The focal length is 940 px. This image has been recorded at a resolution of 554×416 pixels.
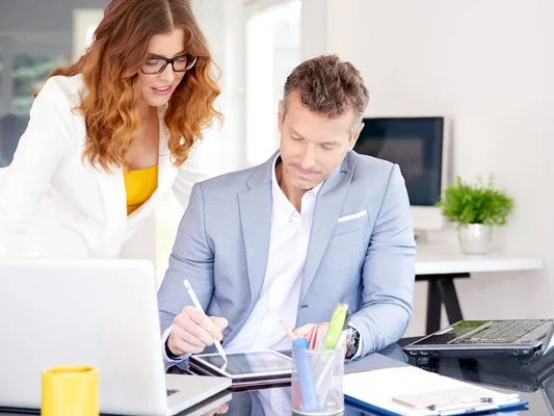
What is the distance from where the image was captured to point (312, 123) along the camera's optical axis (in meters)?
1.95

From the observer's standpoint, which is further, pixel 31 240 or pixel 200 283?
pixel 31 240

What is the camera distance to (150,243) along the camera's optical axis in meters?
5.64

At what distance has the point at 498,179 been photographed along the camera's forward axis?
372 cm

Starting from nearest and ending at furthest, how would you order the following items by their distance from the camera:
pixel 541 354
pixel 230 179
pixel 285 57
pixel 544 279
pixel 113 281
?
1. pixel 113 281
2. pixel 541 354
3. pixel 230 179
4. pixel 544 279
5. pixel 285 57

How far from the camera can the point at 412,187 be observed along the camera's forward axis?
13.1 ft

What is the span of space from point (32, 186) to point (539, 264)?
1971 millimetres

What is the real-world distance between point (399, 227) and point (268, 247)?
30 centimetres

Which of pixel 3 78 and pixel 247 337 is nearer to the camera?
pixel 247 337

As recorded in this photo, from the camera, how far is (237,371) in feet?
5.31

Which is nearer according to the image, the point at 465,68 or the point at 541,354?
the point at 541,354

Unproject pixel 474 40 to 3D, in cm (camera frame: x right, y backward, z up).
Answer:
(80, -381, 68)

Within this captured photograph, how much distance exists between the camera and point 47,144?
2.25 meters

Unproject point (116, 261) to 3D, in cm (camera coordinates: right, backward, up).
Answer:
(-21, -124, -7)

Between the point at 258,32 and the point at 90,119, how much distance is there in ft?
12.1

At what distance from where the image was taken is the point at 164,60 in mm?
2285

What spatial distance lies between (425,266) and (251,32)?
2.96m

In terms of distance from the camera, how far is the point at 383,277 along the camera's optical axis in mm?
2021

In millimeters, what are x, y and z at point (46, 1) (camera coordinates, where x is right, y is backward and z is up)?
(-1487, -6072, 1330)

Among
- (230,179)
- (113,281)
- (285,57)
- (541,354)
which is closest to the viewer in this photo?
(113,281)

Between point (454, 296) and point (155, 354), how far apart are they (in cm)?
255

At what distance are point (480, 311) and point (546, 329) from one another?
6.47ft

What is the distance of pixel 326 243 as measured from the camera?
2038mm
